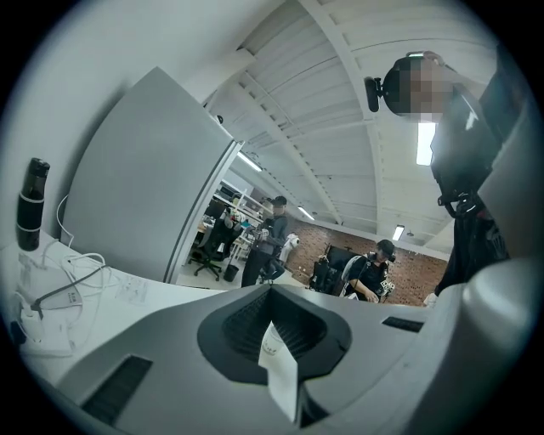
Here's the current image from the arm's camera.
Query: Range to the surface at x=364, y=229? In cm, please.
Result: 417
Query: Range to the surface at x=318, y=277? In cm, please.
Result: 340
Query: Range to the surface at x=279, y=269? In cm, please.
Result: 292
Query: Range to the surface at x=341, y=255? In cm, please.
Result: 403
Query: Range to the surface at x=291, y=127? In cm, please.
Result: 199
Query: Range to the surface at x=163, y=195? In cm, please.
Result: 42
